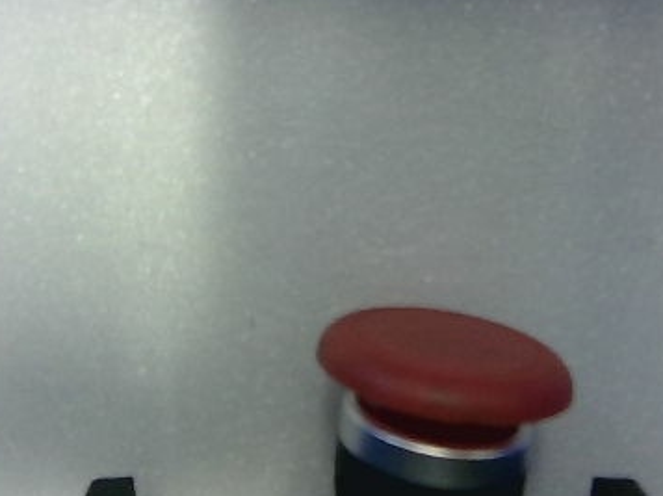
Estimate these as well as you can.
The real-world distance between pixel (478, 158) and pixel (578, 452) is approximately 5.9 cm.
Pixel (233, 130) and pixel (264, 381) sit about 4.6 cm from each other.
Pixel (314, 290) is at a depth of 15.7 cm.
The distance between the lens and pixel (478, 158) is 15.4 cm.
Pixel (233, 130) is at a depth of 15.1 cm.
The scene depth at pixel (264, 381) is 16.0 cm.
Pixel (281, 392) and pixel (309, 441) are 1.1 cm apart.
